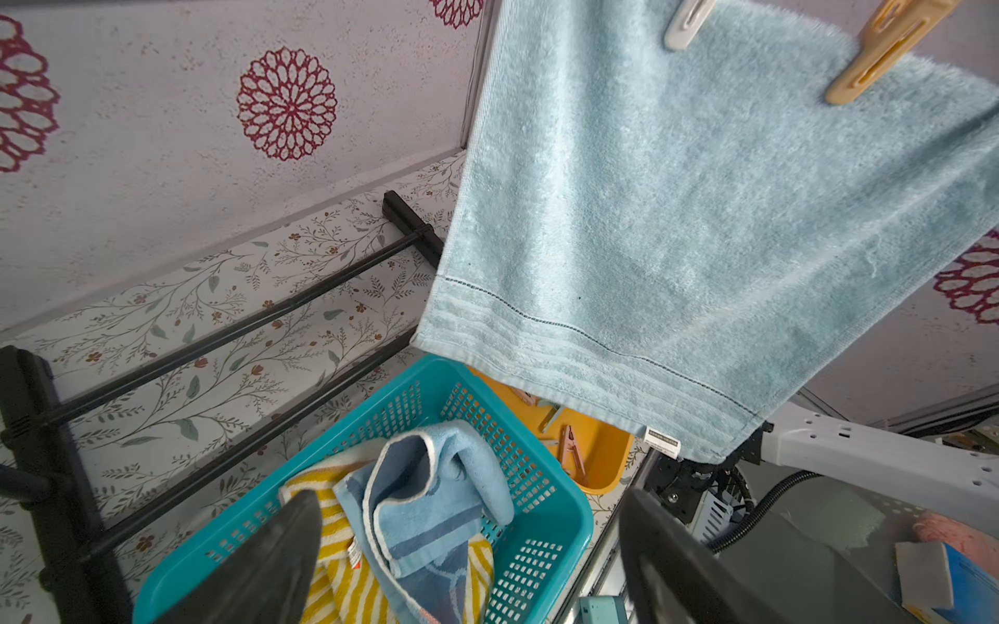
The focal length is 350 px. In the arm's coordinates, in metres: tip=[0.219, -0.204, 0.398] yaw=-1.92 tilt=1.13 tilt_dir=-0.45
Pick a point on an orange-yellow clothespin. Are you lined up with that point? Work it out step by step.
Orange-yellow clothespin: pixel (876, 54)
Spot straight below the gripper: (411, 565)
Error right in the picture: about 0.170 m
Error up in the picture: about 0.164 m
Picture right, in the arm's axes = (cos(yaw), sin(yaw)) = (cos(-1.92), sin(-1.92)) = (-0.342, -0.940)
Picture up, in the arm's axes = (-sin(yaw), cos(yaw)) = (0.940, -0.342)
Move = error right * picture right + error up * picture up = 0.170 * (-0.342, -0.940) + 0.164 * (0.940, -0.342) = (0.096, -0.216) m
New position = tip + move = (0.219, -0.204) + (0.096, -0.216) = (0.315, -0.420) m
Distance to move = sqrt(0.096^2 + (-0.216)^2) = 0.236 m
Lined up (within 0.02 m)? 0.236 >= 0.02, so no
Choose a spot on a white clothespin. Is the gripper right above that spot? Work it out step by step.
White clothespin: pixel (683, 21)
Spot straight below the gripper: (411, 565)
Error right in the picture: about 0.090 m
Error up in the picture: about 0.190 m
Picture right, in the arm's axes = (cos(yaw), sin(yaw)) = (cos(-1.92), sin(-1.92)) = (-0.342, -0.940)
Picture up, in the arm's axes = (-sin(yaw), cos(yaw)) = (0.940, -0.342)
Move = error right * picture right + error up * picture up = 0.090 * (-0.342, -0.940) + 0.190 * (0.940, -0.342) = (0.148, -0.150) m
New position = tip + move = (0.219, -0.204) + (0.148, -0.150) = (0.367, -0.354) m
Distance to move = sqrt(0.148^2 + (-0.150)^2) = 0.211 m
Lined up (within 0.02 m)? 0.211 >= 0.02, so no
